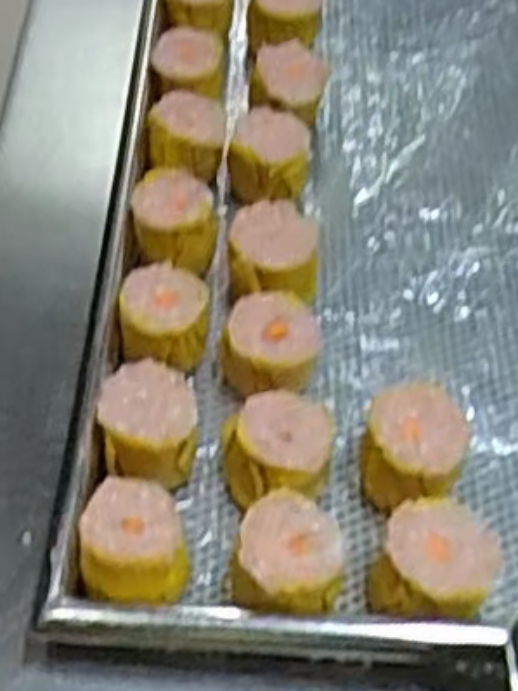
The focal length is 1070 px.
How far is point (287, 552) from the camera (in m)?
0.33
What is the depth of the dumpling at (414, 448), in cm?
37.8
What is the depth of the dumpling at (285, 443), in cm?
38.1
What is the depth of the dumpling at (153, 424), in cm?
38.6
